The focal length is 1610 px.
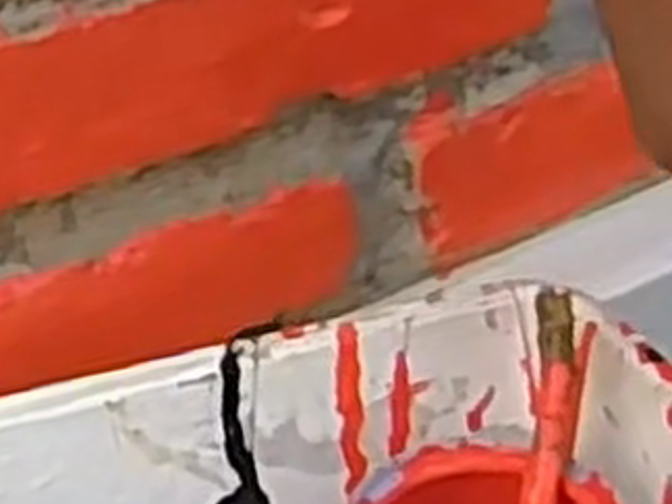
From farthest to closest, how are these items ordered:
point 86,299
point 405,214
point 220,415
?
point 405,214 > point 86,299 > point 220,415

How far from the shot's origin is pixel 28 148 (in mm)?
348

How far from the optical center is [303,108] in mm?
389

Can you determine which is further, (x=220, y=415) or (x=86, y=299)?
(x=86, y=299)

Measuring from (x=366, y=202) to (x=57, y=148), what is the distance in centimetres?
9.0

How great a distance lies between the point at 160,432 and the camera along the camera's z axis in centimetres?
33.2

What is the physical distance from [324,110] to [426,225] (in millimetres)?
49

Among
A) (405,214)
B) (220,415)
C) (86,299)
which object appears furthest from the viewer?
(405,214)

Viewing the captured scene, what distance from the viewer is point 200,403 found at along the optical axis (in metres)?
0.334

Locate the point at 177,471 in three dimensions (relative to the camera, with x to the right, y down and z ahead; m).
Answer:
(-0.034, 0.047, 0.338)

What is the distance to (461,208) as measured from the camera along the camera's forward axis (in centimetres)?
42.5

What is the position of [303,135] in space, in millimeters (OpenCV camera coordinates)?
(-8, -28, 392)

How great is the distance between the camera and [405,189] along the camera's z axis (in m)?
0.414

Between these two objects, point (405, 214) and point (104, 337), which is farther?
point (405, 214)

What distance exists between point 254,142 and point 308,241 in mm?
32

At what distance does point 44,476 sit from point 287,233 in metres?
0.099

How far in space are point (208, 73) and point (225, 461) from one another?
0.290ft

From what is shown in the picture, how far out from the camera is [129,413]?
32.8 centimetres

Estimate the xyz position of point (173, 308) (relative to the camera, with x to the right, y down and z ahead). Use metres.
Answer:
(-0.039, 0.014, 0.388)

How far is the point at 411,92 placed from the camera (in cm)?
40.0

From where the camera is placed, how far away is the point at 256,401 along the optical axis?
0.340 meters

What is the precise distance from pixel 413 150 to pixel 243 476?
0.345ft

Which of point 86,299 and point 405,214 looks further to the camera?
point 405,214
